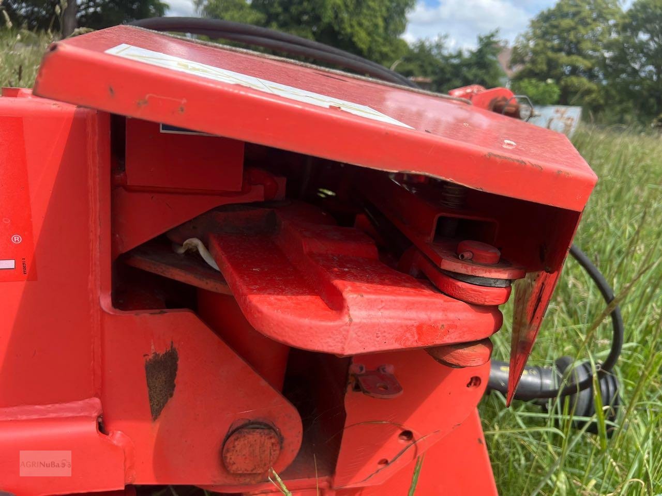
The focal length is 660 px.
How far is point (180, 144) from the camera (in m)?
0.674
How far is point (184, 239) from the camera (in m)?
0.740
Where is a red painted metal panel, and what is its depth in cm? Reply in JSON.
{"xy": [321, 122], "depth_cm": 50.3}
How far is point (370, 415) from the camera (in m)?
0.749
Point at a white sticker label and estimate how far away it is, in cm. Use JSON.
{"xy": [246, 82], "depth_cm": 53.9}
